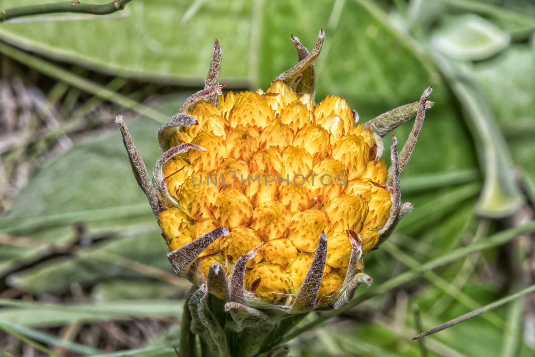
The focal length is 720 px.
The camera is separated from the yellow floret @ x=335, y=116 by 111 mm.
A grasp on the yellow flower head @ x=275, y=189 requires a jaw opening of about 39 mm.
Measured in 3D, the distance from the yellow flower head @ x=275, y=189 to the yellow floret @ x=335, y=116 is 16 mm.
